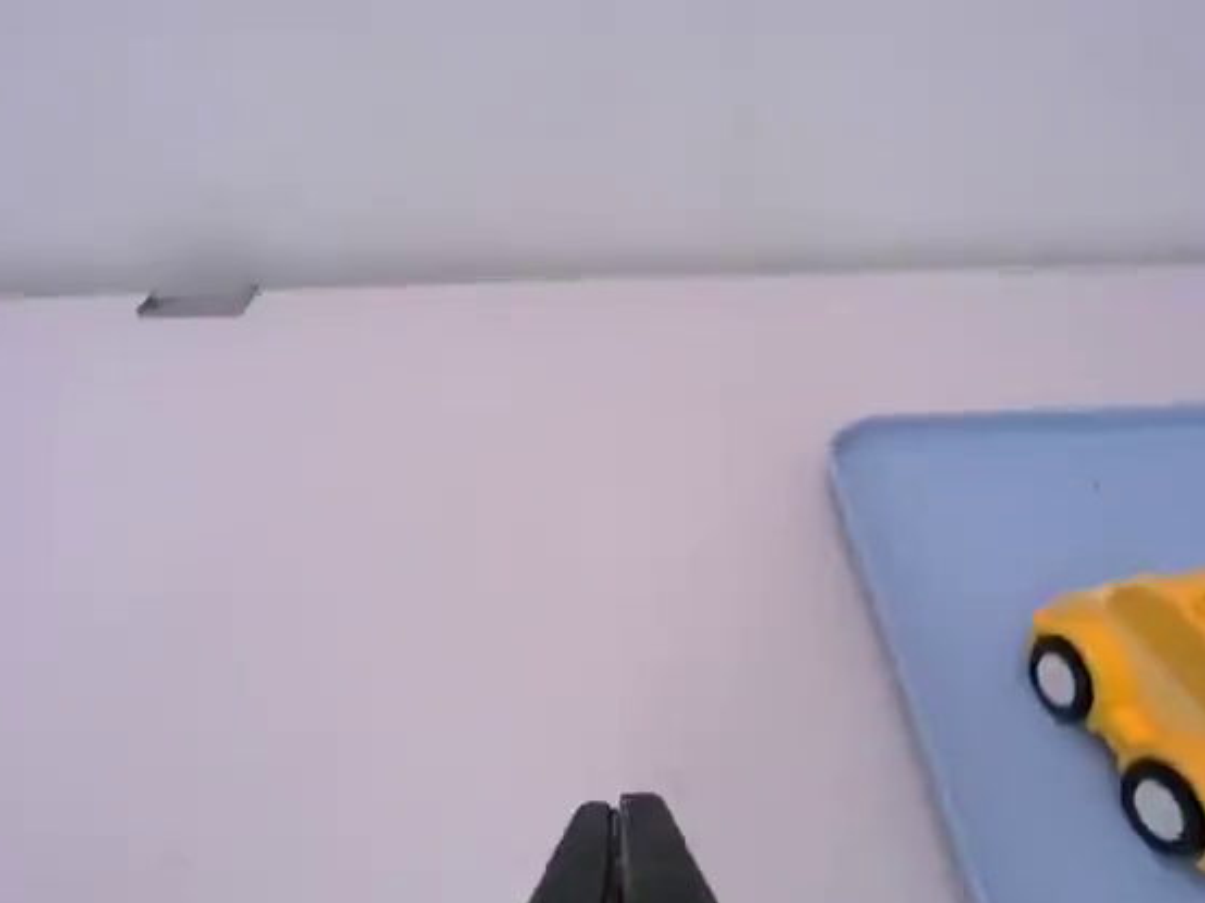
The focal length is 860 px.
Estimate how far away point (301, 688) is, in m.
0.304
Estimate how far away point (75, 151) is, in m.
0.497
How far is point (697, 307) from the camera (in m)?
0.503
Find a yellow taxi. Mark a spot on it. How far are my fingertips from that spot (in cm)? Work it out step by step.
Where the fingertips would meet: at (624, 845), depth ≈ 9.5 cm
Yellow taxi: at (1201, 706), depth ≈ 24.2 cm
Ahead = object depth − fingertip depth = 24.2 − 9.5 = 14.7 cm
Right of the fingertips ≈ 16.6 cm
Down from the fingertips ≈ 1.5 cm
Distance = √(ahead² + right² + down²) = √(14.7² + 16.6² + 1.5²) = 22.2 cm
